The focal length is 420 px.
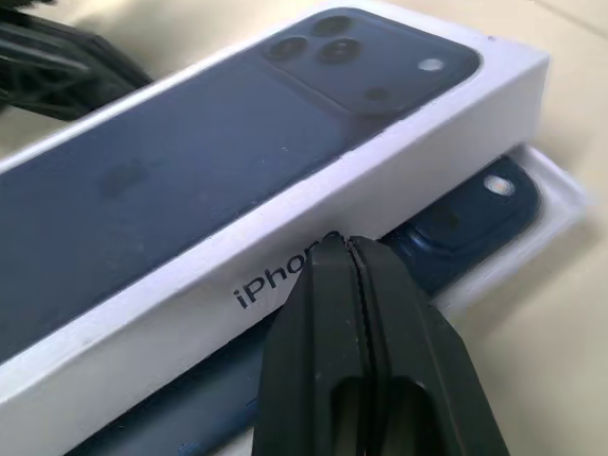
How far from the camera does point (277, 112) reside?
0.376 ft

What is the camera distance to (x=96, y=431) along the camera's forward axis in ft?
0.29

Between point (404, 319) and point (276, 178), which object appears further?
point (276, 178)

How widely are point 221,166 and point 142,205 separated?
0.02 m

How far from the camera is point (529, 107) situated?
0.374ft

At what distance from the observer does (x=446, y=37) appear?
12.3 cm

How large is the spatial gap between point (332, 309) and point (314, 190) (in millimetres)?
34

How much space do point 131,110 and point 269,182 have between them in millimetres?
63

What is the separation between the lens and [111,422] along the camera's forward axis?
0.299ft

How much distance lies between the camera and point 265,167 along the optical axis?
101 mm

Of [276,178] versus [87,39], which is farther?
[87,39]

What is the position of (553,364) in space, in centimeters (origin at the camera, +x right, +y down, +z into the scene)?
(6.7, 3.6, 11.1)

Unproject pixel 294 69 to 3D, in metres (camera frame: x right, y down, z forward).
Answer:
(-0.003, -0.049, 0.128)

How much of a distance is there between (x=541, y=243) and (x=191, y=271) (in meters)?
0.10

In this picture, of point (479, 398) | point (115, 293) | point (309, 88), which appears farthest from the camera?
point (309, 88)

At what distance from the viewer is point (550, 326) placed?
11.5cm

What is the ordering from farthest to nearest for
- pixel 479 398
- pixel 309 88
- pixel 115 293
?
1. pixel 309 88
2. pixel 115 293
3. pixel 479 398

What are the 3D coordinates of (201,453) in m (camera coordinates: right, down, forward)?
(-0.021, 0.047, 0.087)

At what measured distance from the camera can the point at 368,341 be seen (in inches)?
2.49

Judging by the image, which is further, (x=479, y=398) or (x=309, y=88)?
(x=309, y=88)

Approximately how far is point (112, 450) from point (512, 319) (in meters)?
0.10

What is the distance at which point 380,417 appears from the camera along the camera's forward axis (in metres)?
0.06
